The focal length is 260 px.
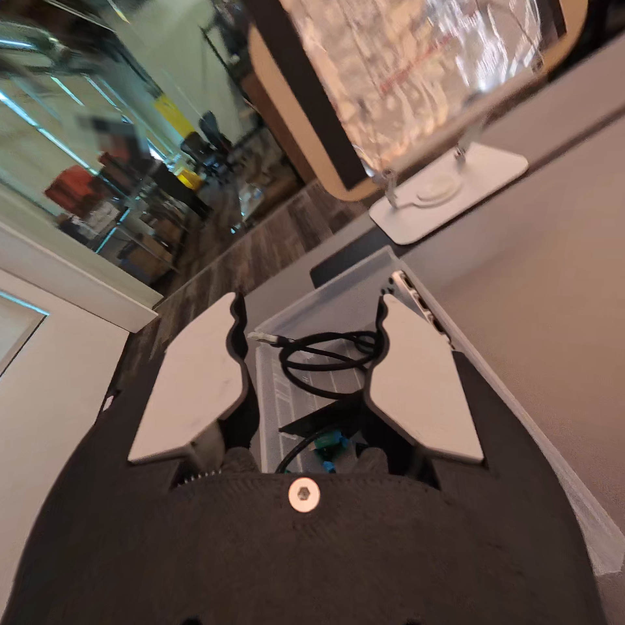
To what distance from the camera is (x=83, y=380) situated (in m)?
2.39

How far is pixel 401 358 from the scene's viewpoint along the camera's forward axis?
8.7 centimetres

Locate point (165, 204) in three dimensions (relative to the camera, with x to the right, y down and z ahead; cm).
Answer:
(-250.8, -184.1, 447.4)

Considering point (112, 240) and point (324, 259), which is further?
point (112, 240)

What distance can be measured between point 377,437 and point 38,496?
109.18 inches

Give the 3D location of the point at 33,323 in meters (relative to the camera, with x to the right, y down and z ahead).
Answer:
(-2.504, 0.095, 2.349)

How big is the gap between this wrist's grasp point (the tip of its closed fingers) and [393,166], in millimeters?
285

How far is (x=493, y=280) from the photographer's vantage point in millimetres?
333

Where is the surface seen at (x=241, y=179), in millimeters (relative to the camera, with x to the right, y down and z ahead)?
(-1202, -2232, 4412)

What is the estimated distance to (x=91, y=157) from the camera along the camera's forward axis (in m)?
4.34

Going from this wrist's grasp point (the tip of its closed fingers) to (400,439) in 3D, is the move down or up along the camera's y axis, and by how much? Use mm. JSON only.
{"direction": "down", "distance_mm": 41}

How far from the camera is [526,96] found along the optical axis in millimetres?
1582

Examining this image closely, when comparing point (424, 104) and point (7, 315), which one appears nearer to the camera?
point (424, 104)

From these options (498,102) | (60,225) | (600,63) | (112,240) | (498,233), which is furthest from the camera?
(112,240)

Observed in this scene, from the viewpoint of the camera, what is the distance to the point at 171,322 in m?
2.71

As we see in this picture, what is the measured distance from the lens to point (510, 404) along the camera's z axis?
0.583 ft

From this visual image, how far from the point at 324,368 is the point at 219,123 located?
6.18 meters

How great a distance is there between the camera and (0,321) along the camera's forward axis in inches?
85.35

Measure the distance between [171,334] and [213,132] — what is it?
399.5cm

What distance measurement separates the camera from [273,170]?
296.5 centimetres

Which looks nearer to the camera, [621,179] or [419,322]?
[419,322]

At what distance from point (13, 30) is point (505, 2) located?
5.80m

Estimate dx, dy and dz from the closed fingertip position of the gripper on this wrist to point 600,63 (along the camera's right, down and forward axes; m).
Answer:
(0.483, -0.407, 0.295)

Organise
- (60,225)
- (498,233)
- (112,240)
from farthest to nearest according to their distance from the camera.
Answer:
(112,240)
(60,225)
(498,233)

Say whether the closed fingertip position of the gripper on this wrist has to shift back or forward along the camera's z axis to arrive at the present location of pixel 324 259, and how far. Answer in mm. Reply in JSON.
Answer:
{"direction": "forward", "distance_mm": 411}

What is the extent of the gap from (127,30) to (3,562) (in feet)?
22.05

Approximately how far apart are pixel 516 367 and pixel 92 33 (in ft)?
23.87
